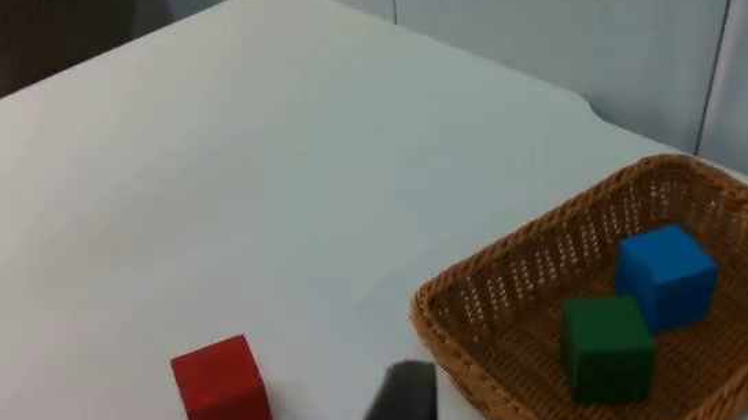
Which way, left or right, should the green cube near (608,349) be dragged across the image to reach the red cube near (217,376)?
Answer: Left.
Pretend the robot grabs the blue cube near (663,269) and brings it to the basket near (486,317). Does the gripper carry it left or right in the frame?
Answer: Left.
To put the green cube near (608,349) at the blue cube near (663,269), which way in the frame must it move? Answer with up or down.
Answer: Up.
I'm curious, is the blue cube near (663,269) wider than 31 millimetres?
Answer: Yes.
